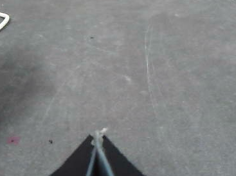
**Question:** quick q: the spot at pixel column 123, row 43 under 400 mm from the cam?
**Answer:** No

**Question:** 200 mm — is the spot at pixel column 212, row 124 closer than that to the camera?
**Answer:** No

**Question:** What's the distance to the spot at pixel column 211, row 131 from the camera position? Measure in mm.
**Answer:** Approximately 322 mm.

